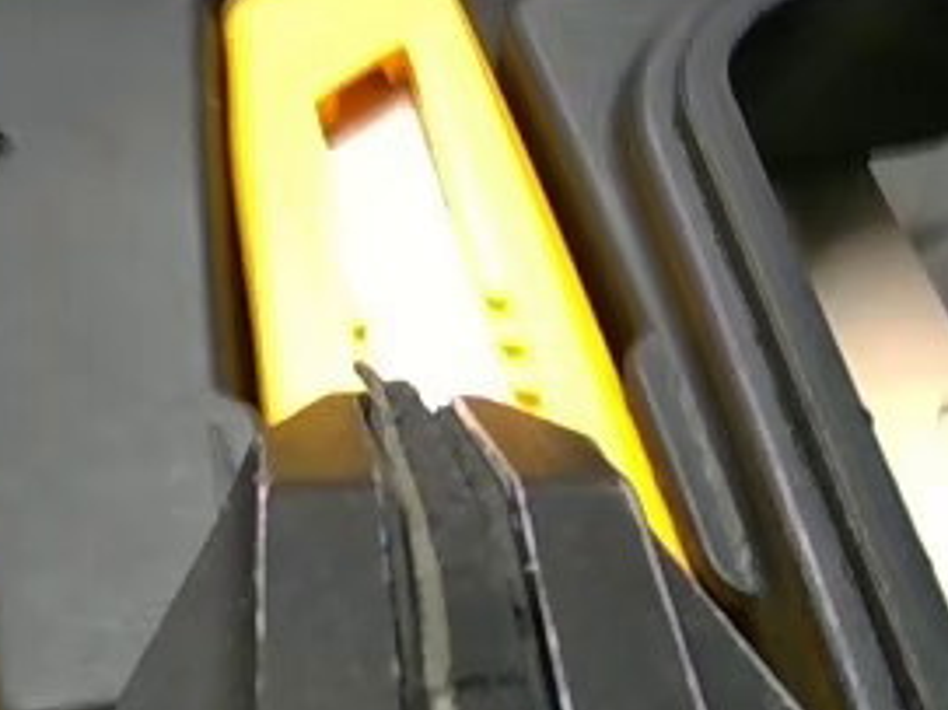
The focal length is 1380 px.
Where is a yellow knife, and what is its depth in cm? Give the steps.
Location: (390, 225)
Edge pixels: (257, 349), (563, 228)
Size in pixels = √((563 - 257)² + (349 - 228)²) = 329 px
Physical size ≈ 2.9 cm
Distance = focal length · physical size / size in pixels = 1380 · 2.9 / 329 = 12.2 cm
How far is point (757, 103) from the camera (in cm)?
12.8
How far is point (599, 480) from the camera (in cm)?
8.3
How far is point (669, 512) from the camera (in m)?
0.10
